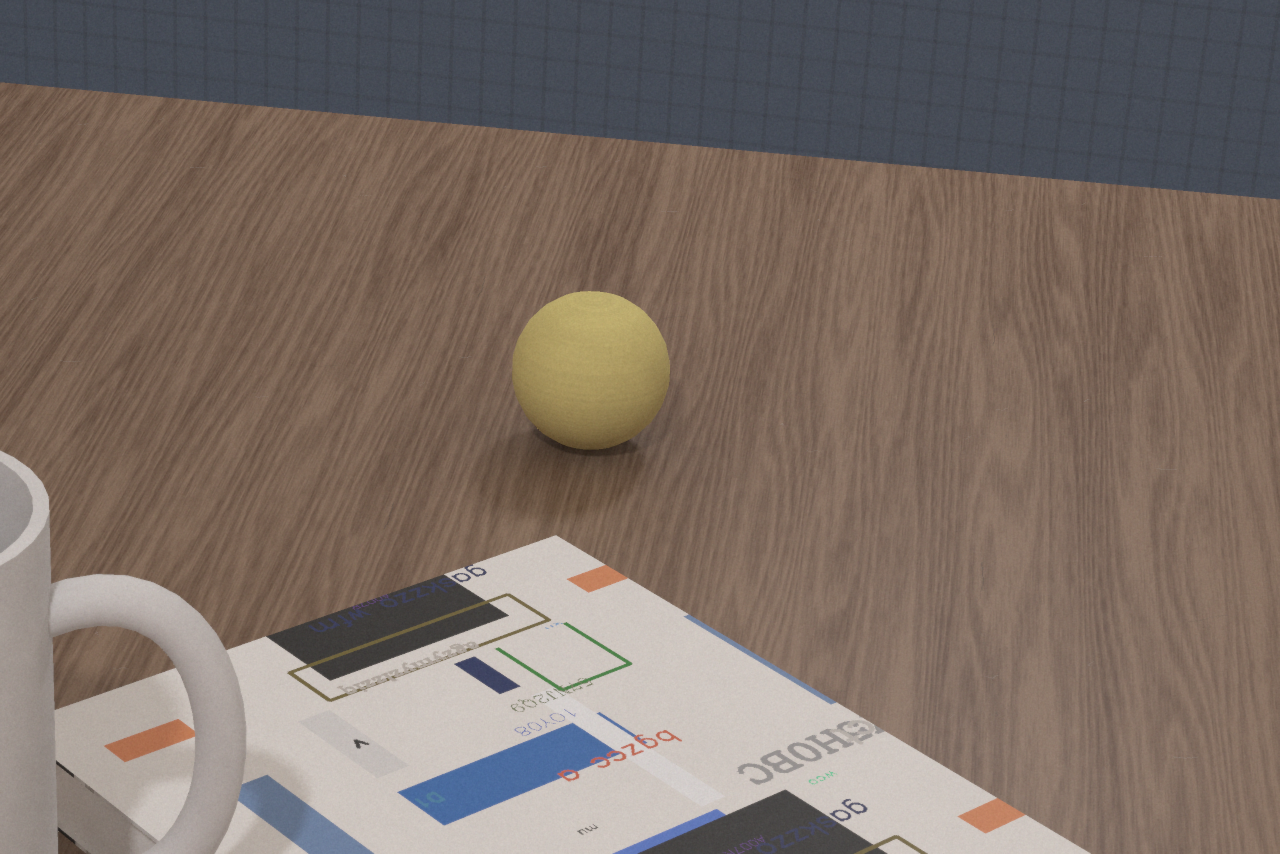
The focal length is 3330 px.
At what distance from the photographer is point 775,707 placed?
75.0 cm

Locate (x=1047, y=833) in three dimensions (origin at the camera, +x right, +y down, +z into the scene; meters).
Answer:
(0.087, 0.087, 0.709)

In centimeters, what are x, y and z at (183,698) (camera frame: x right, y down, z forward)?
(-10.1, 6.0, 74.0)

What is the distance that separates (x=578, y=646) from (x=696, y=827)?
0.080 m

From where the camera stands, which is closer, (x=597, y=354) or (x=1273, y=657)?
(x=1273, y=657)

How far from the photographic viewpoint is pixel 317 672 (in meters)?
0.753

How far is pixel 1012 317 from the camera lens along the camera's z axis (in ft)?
3.286

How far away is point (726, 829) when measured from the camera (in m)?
0.703

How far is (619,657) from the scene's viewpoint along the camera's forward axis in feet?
2.516

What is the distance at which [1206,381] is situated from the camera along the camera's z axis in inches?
38.07

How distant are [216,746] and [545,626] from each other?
0.151 metres

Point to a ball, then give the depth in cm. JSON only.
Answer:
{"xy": [590, 370], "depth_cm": 87.8}

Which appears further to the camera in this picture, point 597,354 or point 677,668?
point 597,354

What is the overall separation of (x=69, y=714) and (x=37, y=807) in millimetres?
99

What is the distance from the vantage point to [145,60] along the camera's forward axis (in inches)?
131.90

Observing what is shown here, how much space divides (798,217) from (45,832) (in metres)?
0.479

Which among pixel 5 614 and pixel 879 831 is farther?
pixel 879 831

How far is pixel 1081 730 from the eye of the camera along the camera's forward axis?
784mm
